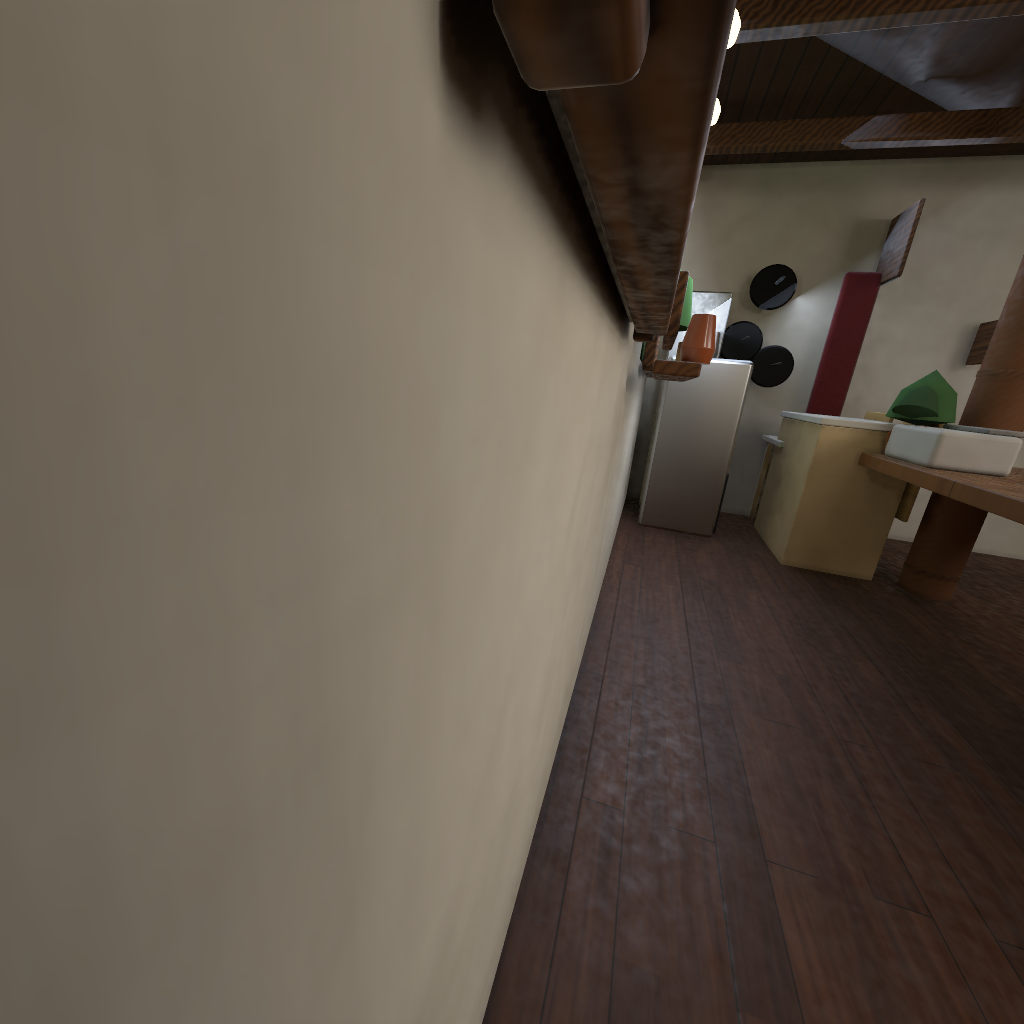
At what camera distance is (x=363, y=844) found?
24.3 cm

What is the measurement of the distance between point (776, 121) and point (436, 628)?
4.566 meters

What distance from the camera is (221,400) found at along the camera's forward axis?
4.64 inches

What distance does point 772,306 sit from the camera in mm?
4161

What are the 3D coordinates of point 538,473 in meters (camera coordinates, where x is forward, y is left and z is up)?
(0.502, -0.030, 0.044)

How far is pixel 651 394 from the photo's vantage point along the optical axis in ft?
15.796

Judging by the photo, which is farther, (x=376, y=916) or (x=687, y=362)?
(x=687, y=362)

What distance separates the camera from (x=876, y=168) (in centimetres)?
381.1

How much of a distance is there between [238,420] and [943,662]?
3309 mm

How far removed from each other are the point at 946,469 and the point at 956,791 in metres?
1.800

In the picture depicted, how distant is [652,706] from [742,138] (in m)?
4.042

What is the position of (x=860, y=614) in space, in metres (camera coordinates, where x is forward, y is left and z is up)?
(2.759, -2.193, -0.645)

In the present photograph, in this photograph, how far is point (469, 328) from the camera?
0.849 ft

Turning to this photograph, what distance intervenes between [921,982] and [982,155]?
558.7 centimetres

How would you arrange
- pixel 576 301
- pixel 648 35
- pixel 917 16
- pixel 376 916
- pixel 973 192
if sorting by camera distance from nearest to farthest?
pixel 648 35, pixel 376 916, pixel 576 301, pixel 917 16, pixel 973 192

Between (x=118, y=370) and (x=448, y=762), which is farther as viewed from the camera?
(x=448, y=762)

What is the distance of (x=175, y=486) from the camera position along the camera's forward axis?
110 millimetres

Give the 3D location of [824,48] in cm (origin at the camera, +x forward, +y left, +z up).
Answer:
(267.1, -190.3, 282.3)

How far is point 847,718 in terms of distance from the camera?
1822mm

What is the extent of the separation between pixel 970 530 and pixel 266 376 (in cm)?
419.3

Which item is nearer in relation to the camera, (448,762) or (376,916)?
(376,916)

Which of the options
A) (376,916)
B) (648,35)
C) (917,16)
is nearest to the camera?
(648,35)

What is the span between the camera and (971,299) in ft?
12.605
